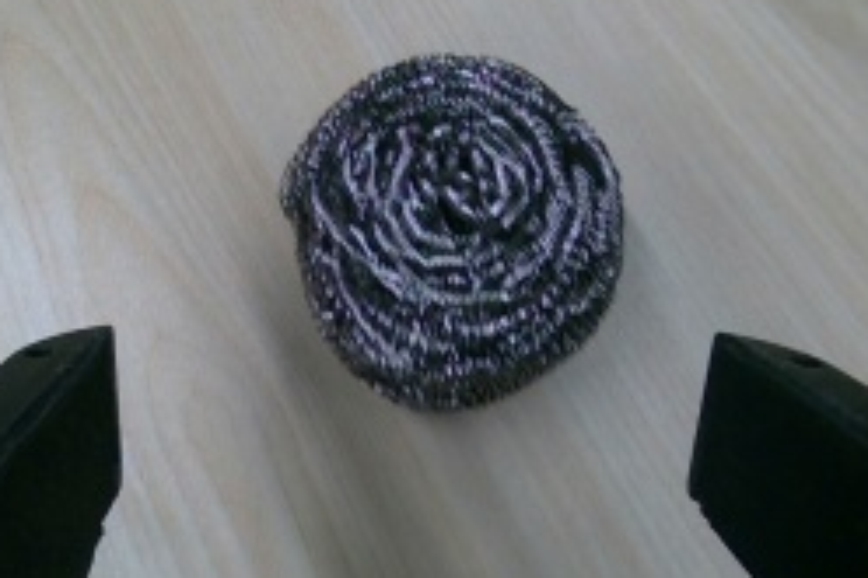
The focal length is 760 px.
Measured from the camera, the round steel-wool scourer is 12 centimetres away.
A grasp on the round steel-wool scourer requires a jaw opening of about 6 centimetres.
